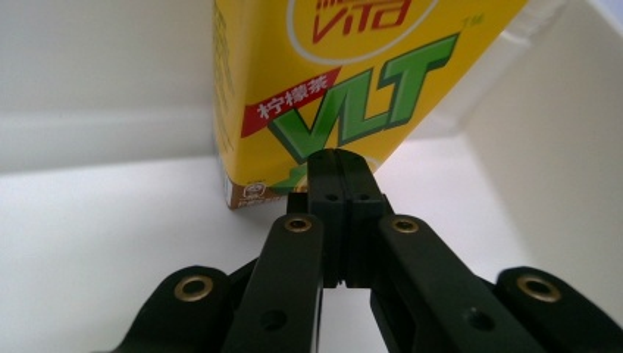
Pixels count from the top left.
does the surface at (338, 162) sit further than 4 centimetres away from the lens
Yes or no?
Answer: Yes.
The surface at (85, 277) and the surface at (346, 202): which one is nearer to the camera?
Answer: surface at (346, 202)
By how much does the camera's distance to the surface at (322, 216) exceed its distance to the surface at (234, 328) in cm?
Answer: 3.3
